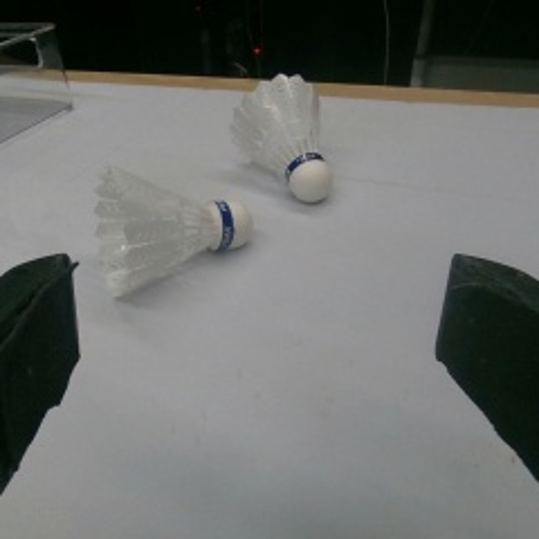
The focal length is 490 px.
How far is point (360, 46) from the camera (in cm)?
146.6
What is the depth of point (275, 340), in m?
0.21
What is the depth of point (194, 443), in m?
0.17
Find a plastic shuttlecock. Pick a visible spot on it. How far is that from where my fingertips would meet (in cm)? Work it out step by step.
Where the fingertips would meet: at (257, 297), depth ≈ 11.2 cm
Plastic shuttlecock: at (275, 126), depth ≈ 30.1 cm
Forward = object depth − fingertip depth = 30.1 − 11.2 = 18.9 cm
Right of the fingertips ≈ 2.6 cm
Down from the fingertips ≈ -9.4 cm
Distance = √(forward² + right² + down²) = √(18.9² + 2.6² + (-9.4)²) = 21.3 cm
